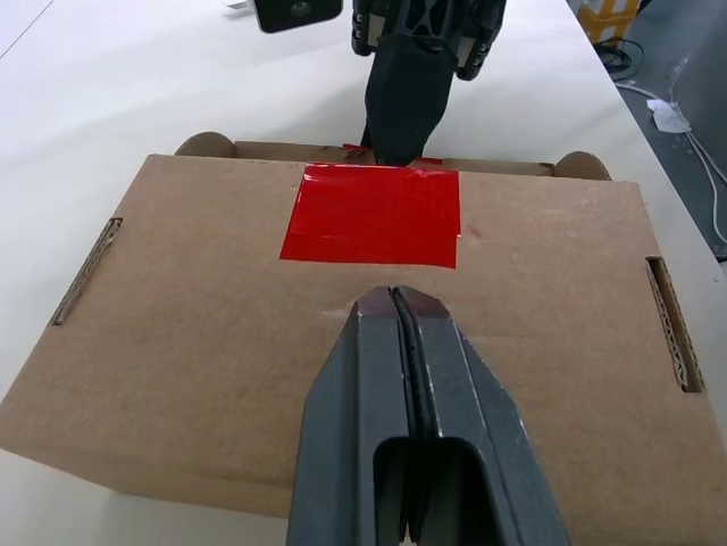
From this vantage point, how far off is the point at <542, 361>? No need to be exact. 99 millimetres.
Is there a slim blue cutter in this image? No.
What distance separates the red tape from the camera? No need to be exact. If it isn't there, say 'unknown'. 120 millimetres.
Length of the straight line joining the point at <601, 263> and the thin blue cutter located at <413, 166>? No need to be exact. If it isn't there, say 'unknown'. unknown
Which of the point at <56, 428> and the point at <252, 181> is at the front, depth-wise? The point at <56, 428>.
